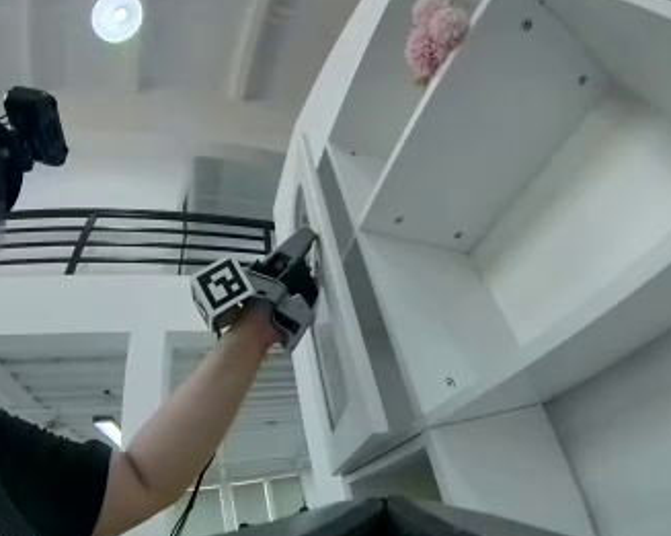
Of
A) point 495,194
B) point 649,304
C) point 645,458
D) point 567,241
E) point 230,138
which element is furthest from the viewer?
point 230,138

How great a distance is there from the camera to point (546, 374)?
222 millimetres

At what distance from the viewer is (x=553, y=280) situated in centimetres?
39.0

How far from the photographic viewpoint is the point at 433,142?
1.299ft

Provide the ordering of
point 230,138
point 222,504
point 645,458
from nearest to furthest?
point 645,458 < point 230,138 < point 222,504

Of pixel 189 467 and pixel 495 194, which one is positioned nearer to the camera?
pixel 189 467

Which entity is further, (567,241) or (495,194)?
(495,194)

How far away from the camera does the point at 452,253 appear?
53.4 cm

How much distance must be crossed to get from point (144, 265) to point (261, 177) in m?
2.080

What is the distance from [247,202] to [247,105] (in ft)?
4.649

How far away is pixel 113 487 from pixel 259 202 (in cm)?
427.5

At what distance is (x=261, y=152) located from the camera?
3900 millimetres

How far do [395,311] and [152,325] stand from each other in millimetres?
1841

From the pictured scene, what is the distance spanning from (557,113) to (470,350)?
36.1cm

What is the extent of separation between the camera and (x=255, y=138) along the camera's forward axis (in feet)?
13.081

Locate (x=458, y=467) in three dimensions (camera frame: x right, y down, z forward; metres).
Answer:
(0.122, 0.197, 0.251)

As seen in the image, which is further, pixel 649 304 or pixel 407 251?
pixel 407 251

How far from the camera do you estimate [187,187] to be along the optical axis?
3.519 m

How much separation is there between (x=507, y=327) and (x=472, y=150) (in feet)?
0.899

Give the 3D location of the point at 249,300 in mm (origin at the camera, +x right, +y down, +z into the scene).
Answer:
(-115, 41, 414)

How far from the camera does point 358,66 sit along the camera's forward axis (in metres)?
0.596

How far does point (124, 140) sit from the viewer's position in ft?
11.176

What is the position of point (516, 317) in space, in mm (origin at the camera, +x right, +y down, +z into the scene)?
(286, 68, 437)
